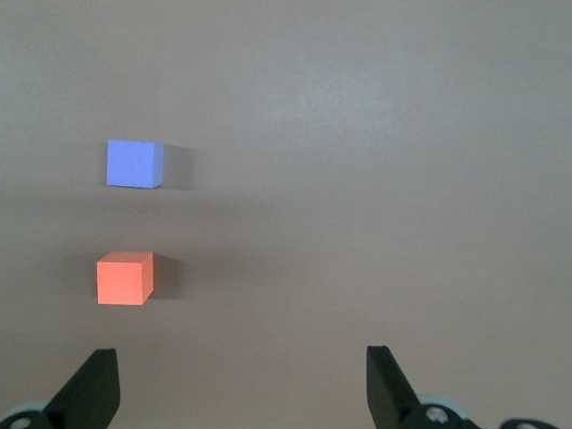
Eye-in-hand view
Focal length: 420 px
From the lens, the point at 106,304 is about 0.64m away.
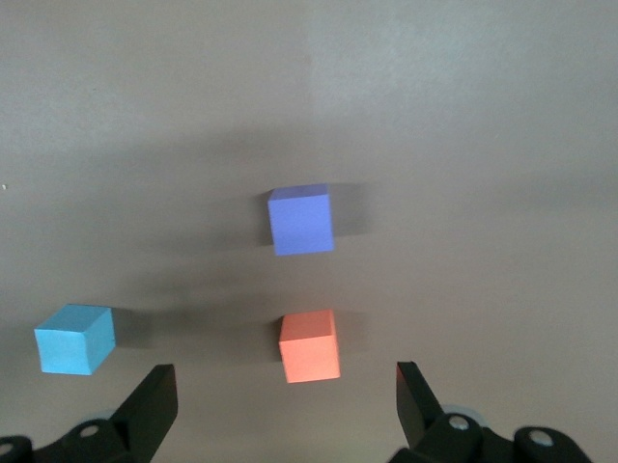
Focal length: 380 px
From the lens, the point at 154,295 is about 0.48m away.
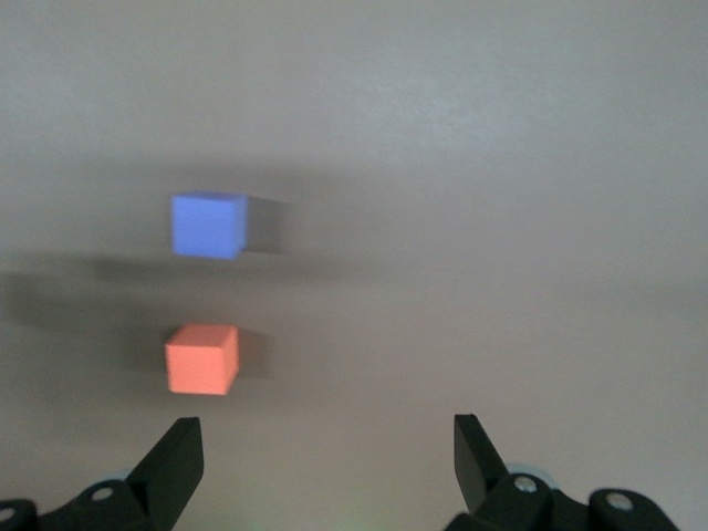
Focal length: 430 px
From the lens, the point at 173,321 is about 0.53m away.
